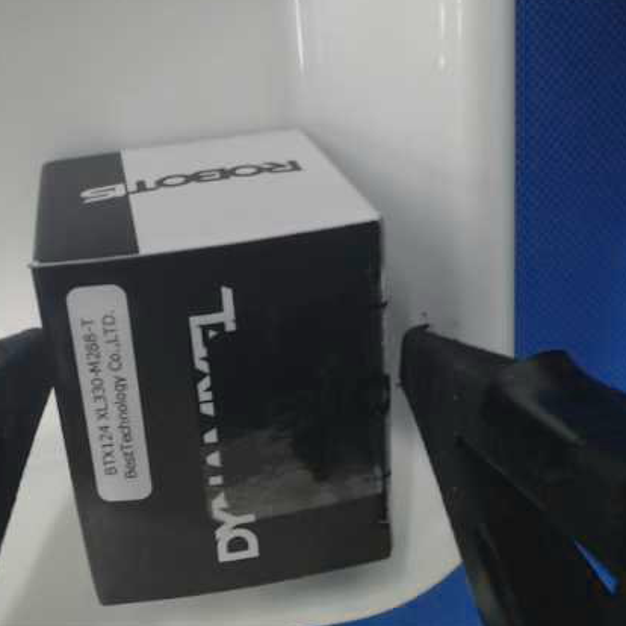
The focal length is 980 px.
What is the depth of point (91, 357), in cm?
13.2
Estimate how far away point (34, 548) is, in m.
0.188
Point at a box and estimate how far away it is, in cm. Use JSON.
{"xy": [216, 371], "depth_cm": 13.5}
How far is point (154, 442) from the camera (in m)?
0.138
